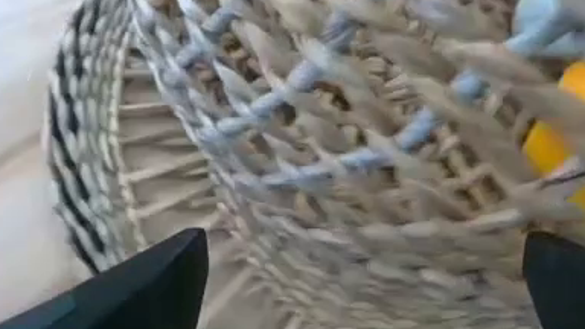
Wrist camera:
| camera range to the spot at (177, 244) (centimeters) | 10 |
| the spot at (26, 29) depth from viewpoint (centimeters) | 23 |
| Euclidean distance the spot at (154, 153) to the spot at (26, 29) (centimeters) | 9 |
